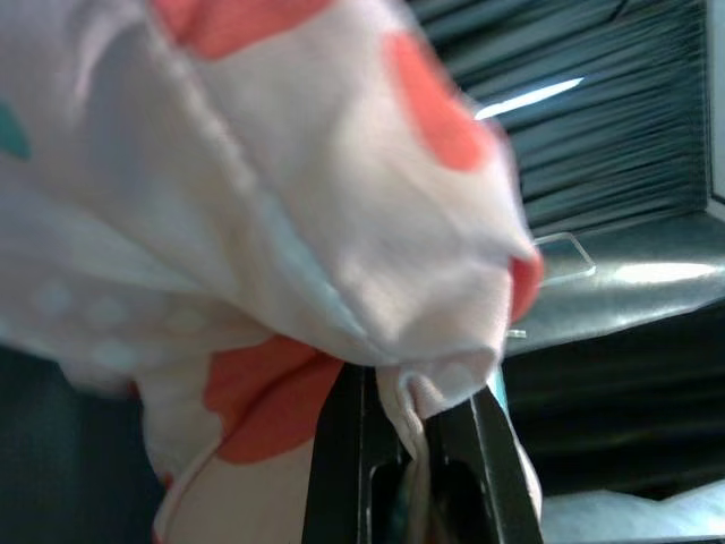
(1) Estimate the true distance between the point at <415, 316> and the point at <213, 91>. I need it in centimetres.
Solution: about 4.3 cm
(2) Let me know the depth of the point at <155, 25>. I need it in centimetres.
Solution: about 6.4 cm
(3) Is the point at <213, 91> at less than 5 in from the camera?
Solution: yes
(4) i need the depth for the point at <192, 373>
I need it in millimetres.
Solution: about 125 mm
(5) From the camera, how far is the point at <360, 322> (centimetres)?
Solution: about 6.7 cm
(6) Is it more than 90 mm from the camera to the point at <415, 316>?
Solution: no
